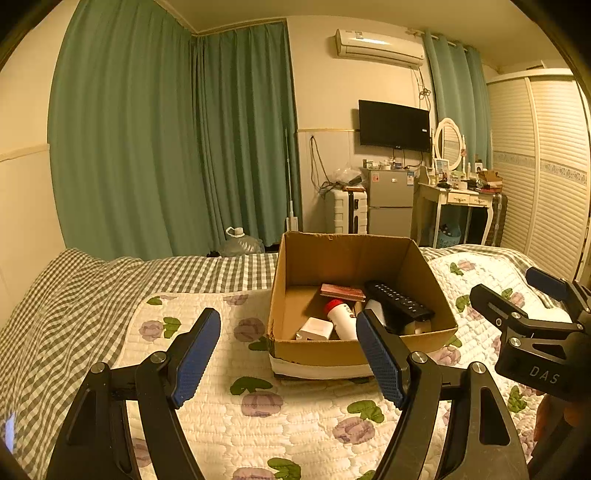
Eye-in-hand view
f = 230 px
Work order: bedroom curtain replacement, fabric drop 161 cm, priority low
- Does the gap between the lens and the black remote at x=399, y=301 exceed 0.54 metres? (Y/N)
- N
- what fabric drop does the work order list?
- The work order lists a fabric drop of 161 cm.
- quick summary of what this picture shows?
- A bedroom seen from a gripper's camera, with an open box of small items on a flowered bedspread and green curtains, a TV and a vanity behind it.
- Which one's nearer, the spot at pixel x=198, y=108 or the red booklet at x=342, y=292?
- The red booklet at x=342, y=292
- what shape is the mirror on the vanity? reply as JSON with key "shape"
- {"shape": "oval"}
